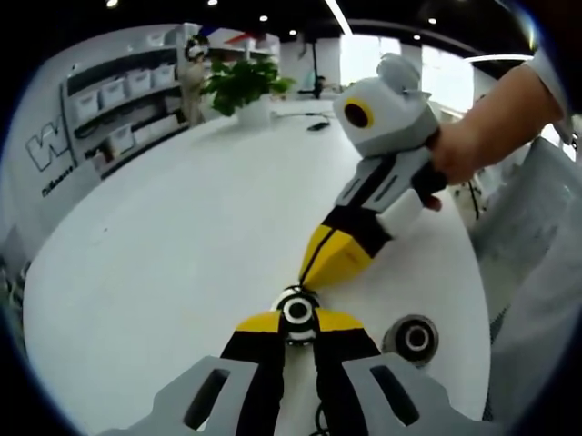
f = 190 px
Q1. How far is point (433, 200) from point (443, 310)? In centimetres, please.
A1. about 10 centimetres

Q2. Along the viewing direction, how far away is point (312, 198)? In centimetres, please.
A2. about 26 centimetres

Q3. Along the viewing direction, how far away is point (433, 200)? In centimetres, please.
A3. about 15 centimetres

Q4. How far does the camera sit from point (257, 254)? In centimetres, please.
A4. about 19 centimetres

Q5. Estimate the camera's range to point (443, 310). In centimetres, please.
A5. about 12 centimetres

